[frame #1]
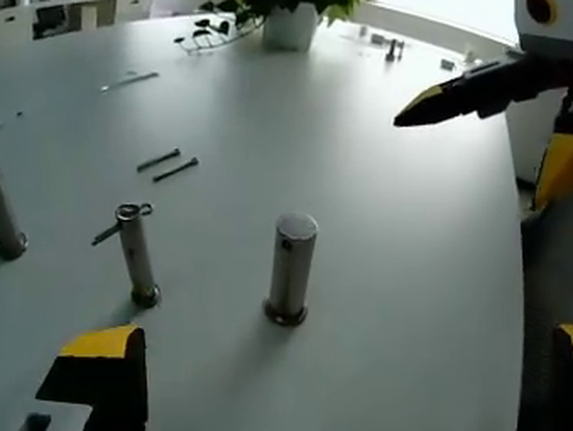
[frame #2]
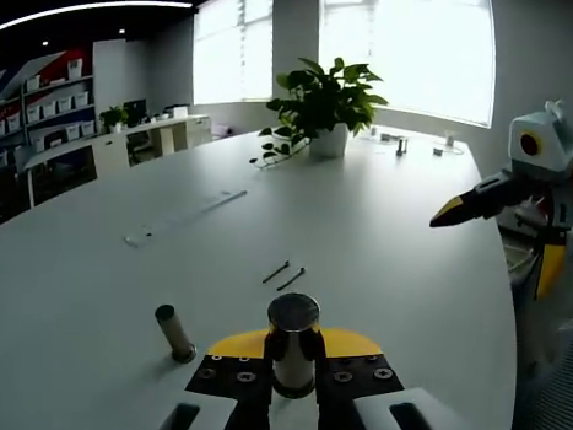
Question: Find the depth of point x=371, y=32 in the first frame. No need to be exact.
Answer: 136cm, roughly.

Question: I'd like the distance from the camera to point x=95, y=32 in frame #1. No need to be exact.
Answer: That's 83cm.

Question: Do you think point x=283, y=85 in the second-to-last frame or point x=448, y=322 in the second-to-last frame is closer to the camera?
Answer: Point x=448, y=322 in the second-to-last frame.

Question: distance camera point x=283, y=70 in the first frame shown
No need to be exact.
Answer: I'd say 66cm.

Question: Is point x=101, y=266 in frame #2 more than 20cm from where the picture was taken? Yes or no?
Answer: yes

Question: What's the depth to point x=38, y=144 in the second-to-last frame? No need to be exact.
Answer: Roughly 32cm from the viewpoint.

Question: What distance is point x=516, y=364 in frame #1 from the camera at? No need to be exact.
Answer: 18cm, roughly.

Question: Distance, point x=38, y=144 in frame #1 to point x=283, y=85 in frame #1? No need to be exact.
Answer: 40cm or so.

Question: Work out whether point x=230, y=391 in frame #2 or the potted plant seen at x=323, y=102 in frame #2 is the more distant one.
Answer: It would be the potted plant seen at x=323, y=102 in frame #2.

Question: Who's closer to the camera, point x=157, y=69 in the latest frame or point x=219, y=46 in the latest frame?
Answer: Point x=219, y=46 in the latest frame sits closer.

